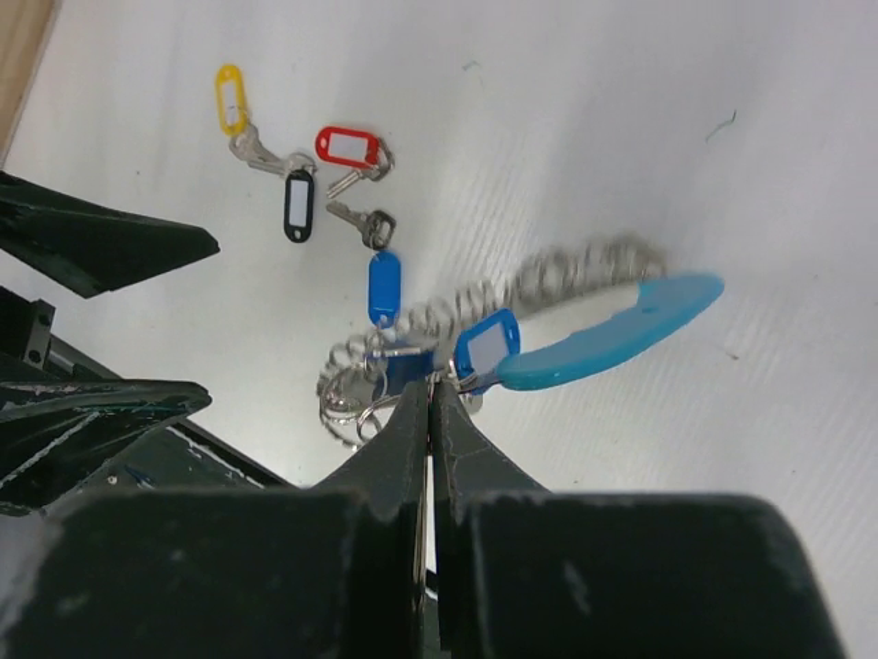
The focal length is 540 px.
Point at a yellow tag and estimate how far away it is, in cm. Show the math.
Location: (229, 81)
Edges: (227, 65), (234, 133)
Apparent size = √((234 − 227)² + (133 − 65)²) = 68 px
True size ≈ 4.7 cm
Depth = focal length × true size / apparent size = 540 × 4.7 / 68 = 37.3 cm
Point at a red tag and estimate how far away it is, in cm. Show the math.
Location: (349, 147)
Edges: (344, 166), (350, 129)
Apparent size = √((350 − 344)² + (166 − 129)²) = 37 px
True size ≈ 2.2 cm
Depth = focal length × true size / apparent size = 540 × 2.2 / 37 = 32.1 cm
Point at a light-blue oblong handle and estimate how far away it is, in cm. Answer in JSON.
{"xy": [683, 288], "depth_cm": 25.8}
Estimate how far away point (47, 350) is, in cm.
24.3
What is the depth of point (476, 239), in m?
0.31
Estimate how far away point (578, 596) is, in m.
0.03
